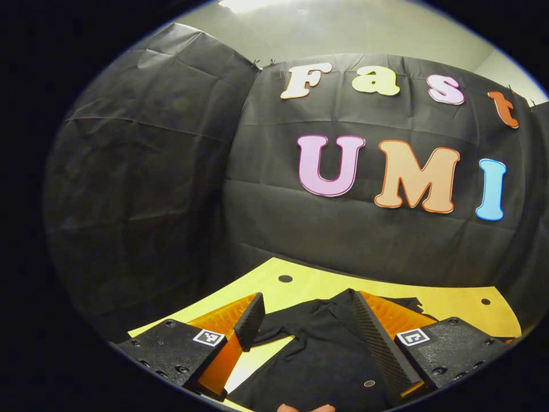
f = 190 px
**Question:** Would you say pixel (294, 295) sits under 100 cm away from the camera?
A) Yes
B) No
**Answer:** A

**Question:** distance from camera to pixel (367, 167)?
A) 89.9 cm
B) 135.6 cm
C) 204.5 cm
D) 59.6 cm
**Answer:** D

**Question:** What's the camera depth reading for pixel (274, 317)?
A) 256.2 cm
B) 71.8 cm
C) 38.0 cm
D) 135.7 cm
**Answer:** C

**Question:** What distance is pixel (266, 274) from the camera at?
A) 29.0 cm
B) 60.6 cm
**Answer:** B

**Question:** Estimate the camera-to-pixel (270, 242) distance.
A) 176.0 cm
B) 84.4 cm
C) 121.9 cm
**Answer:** B

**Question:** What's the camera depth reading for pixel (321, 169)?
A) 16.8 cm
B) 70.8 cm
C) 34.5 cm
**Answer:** B

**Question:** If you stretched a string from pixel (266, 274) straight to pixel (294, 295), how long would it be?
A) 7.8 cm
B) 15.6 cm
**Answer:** B

